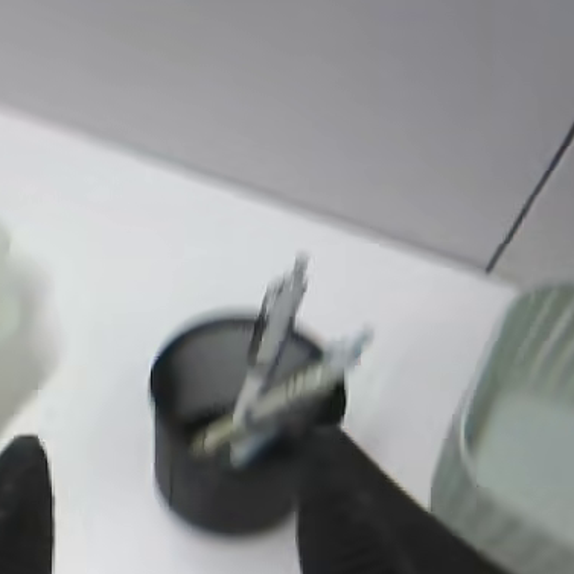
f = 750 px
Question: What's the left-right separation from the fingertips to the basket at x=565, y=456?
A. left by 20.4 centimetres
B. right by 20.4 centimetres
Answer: B.

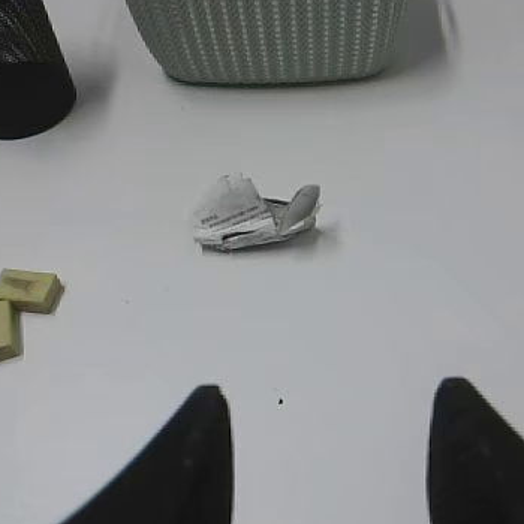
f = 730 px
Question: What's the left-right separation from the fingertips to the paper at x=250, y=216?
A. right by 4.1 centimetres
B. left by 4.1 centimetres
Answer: B.

